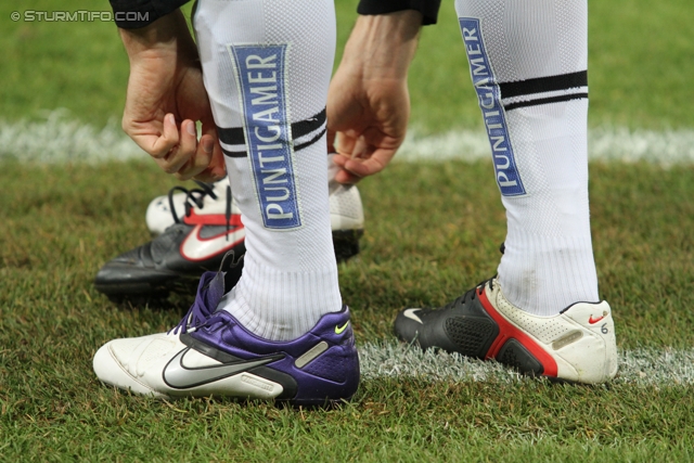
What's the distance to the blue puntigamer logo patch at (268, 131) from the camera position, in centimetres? About 127 centimetres
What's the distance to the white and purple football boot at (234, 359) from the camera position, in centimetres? About 136 centimetres
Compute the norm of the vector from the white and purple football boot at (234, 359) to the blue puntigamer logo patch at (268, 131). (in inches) About 10 inches
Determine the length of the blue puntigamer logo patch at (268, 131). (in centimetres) About 19 centimetres
